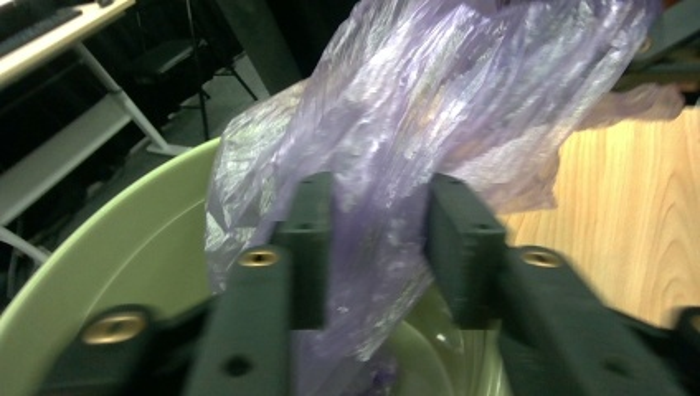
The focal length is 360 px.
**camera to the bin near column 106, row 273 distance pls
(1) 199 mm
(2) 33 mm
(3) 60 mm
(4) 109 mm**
1

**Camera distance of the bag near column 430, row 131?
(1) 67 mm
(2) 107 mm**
2

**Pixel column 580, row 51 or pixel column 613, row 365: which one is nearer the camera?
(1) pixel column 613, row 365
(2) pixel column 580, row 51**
1

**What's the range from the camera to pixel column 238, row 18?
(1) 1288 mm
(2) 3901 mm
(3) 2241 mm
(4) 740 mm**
1

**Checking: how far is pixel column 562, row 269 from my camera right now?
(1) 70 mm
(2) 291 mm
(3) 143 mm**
1

